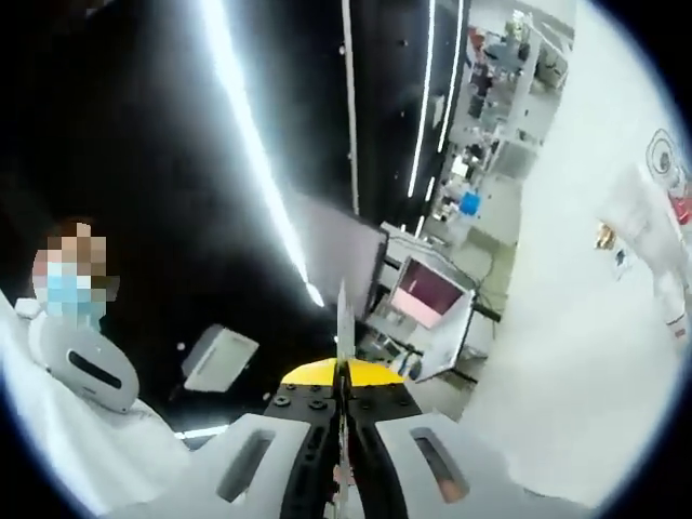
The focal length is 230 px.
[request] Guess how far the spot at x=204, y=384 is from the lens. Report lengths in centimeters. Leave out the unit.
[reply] 212.4
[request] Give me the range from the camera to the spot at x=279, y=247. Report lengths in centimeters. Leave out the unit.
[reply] 278.4
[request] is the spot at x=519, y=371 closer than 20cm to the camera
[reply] no
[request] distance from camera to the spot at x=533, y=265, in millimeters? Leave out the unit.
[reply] 497
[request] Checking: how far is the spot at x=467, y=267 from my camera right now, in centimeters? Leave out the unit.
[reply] 318.6
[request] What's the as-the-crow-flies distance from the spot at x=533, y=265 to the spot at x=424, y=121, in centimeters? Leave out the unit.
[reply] 442.2
